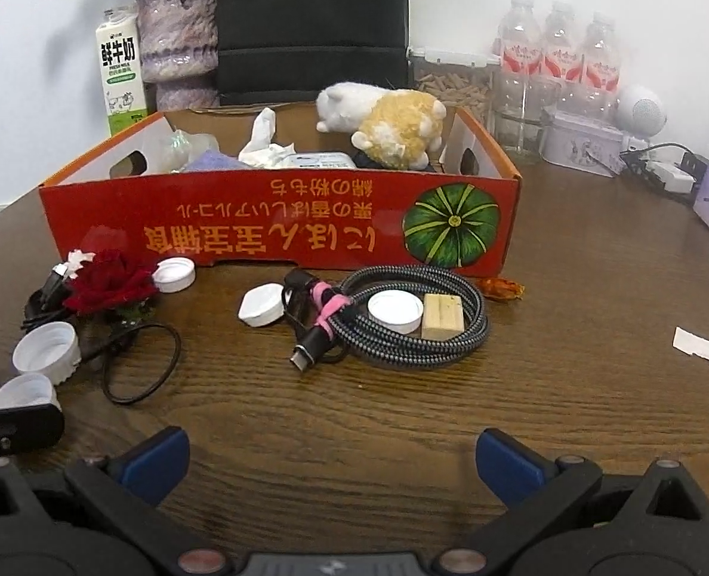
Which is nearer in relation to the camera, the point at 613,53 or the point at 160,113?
the point at 160,113

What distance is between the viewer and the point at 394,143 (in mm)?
333

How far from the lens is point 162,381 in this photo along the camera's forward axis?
0.20m

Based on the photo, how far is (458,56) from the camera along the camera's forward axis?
1.611 feet

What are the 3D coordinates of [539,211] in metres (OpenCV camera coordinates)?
(0.173, -0.075, 0.389)

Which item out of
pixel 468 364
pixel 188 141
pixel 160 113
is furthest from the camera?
pixel 160 113

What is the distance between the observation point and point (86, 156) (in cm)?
31.3

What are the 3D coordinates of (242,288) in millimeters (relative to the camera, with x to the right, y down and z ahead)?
(-71, 0, 275)

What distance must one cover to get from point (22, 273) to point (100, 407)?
0.20 metres

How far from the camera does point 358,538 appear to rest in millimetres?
144

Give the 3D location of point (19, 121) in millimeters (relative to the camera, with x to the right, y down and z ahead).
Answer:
(-755, -404, 750)

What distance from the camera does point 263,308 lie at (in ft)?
0.78

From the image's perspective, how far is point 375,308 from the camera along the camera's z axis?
0.24 meters

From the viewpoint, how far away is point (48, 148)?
2.568 feet

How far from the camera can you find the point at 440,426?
18.8 cm

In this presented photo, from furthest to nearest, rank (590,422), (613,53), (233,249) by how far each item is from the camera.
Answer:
1. (613,53)
2. (233,249)
3. (590,422)

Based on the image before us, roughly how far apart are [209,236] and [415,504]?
0.21 meters

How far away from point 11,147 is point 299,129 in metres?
0.84

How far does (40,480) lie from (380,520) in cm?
12.1

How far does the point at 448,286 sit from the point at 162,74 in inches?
20.98

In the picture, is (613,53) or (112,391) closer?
(112,391)

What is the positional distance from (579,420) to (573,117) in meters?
0.47

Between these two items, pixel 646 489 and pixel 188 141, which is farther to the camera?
pixel 188 141
